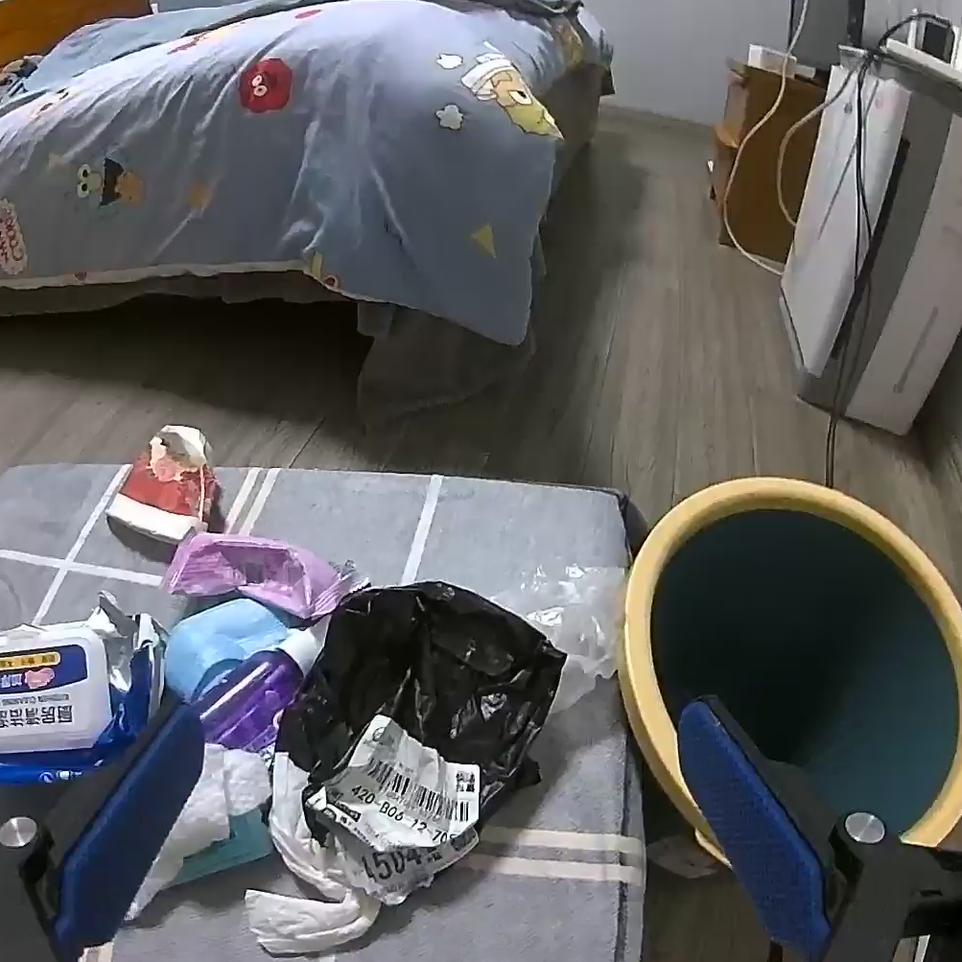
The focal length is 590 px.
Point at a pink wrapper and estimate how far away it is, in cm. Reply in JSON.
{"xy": [295, 581], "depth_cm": 32.7}
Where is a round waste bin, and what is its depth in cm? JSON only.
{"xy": [781, 598], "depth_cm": 40.3}
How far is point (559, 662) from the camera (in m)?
0.257
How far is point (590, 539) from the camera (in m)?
0.367
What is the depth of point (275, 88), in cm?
52.3
